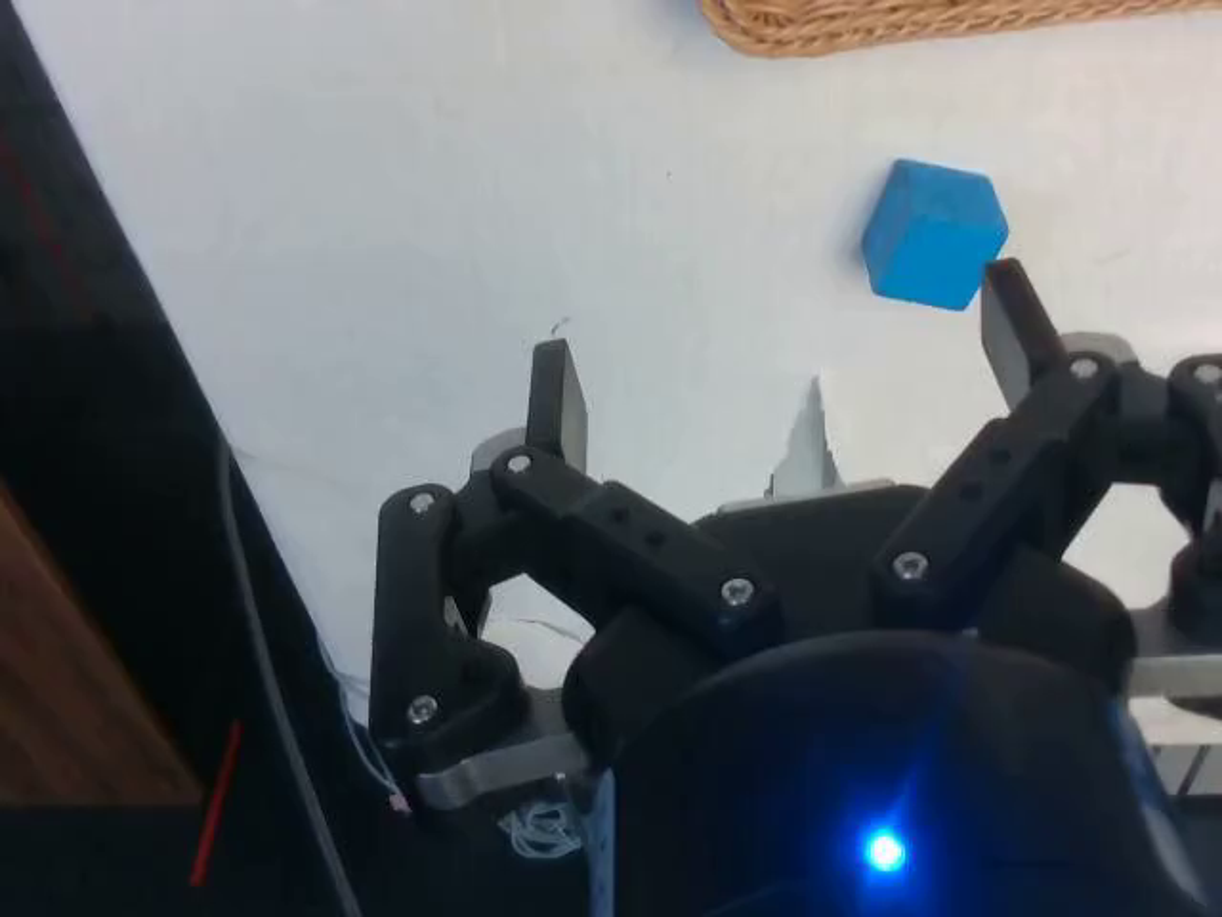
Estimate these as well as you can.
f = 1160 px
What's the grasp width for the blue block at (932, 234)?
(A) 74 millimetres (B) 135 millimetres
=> A
